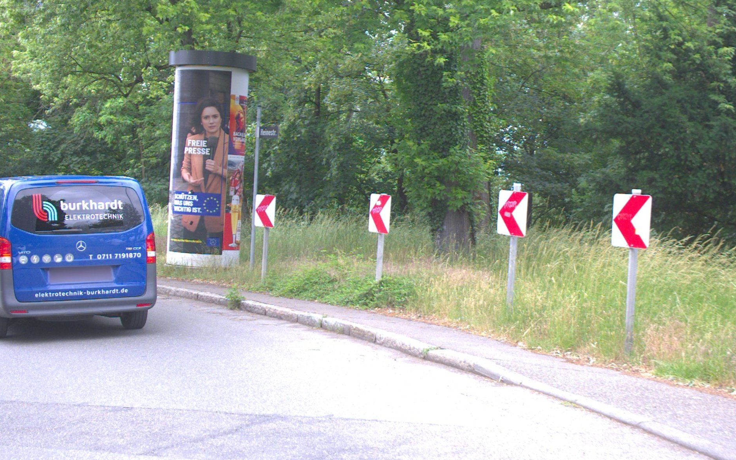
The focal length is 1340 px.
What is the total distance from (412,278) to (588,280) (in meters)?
3.75

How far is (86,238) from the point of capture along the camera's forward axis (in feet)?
47.9

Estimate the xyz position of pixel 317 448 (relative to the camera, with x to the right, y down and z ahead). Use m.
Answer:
(-0.32, 1.37, 8.51)

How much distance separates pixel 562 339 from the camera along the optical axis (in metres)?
13.5

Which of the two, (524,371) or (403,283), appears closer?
(524,371)

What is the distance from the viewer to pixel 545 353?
1333cm

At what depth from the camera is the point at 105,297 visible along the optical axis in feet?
48.1

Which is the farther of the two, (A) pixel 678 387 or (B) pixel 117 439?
(A) pixel 678 387

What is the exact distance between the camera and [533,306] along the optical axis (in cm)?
1429

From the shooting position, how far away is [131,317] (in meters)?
15.6

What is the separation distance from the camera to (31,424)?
9706mm

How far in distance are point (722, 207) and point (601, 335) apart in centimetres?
759

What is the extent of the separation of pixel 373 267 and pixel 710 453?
11.0 meters

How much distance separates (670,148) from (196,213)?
909 centimetres

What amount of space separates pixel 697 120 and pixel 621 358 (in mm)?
7326

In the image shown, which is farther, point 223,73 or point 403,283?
point 223,73

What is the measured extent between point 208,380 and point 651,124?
380 inches

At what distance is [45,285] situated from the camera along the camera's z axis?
14.4 metres

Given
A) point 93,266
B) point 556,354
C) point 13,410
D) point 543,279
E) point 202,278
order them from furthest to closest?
point 202,278
point 543,279
point 93,266
point 556,354
point 13,410

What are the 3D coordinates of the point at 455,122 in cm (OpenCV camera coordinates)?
(146, -177, 2234)

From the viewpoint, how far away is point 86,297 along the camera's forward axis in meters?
14.6

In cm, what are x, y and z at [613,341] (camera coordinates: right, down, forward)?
(235, 105, 1283)

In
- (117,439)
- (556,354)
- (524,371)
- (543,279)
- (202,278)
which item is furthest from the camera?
(202,278)
